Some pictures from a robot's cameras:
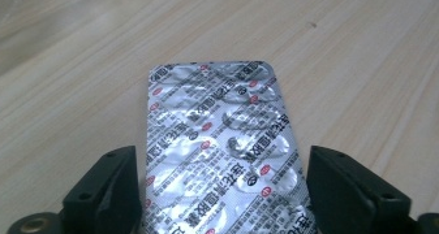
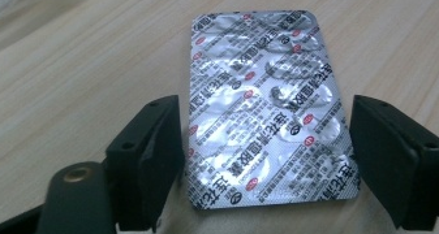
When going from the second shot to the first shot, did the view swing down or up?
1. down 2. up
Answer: 2. up
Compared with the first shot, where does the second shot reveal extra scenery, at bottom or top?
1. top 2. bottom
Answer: 2. bottom
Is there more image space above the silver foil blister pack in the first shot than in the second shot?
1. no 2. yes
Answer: 2. yes
